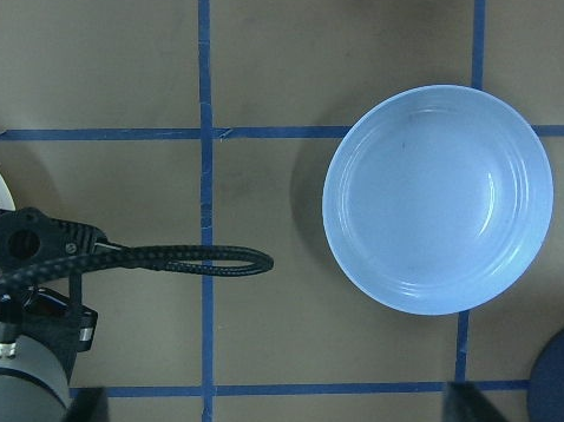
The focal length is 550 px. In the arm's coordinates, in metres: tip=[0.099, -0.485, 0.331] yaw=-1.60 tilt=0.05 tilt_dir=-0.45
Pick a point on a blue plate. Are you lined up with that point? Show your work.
Blue plate: pixel (439, 188)
Going straight down, the gripper lands at: (238, 238)
Error right in the image ≈ 0.181 m
Error up in the image ≈ 0.042 m
Image right, in the arm's axes = (cos(yaw), sin(yaw)) = (cos(-1.60), sin(-1.60)) = (-0.029, -1.000)
Image up, in the arm's axes = (-sin(yaw), cos(yaw)) = (1.000, -0.029)
Move = error right · image right + error up · image up = 0.181 · (-0.029, -1.000) + 0.042 · (1.000, -0.029) = (0.037, -0.182) m
Goal = tip + move = (0.099, -0.485) + (0.037, -0.182) = (0.136, -0.667) m
Length of the move = √(0.037² + (-0.182)²) = 0.186 m
Lined up (within 0.02 m)? 0.186 ≥ 0.02, so no
